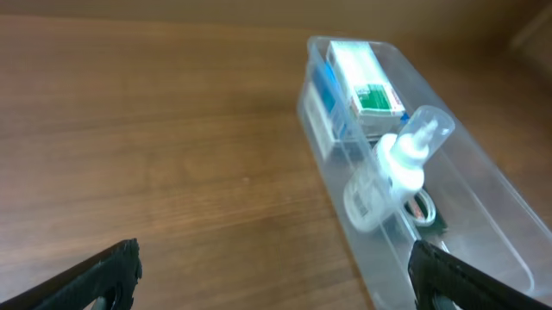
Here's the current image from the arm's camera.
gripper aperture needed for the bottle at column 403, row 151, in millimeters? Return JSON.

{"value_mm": 51}

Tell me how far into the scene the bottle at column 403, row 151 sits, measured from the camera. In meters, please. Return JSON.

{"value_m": 0.230}

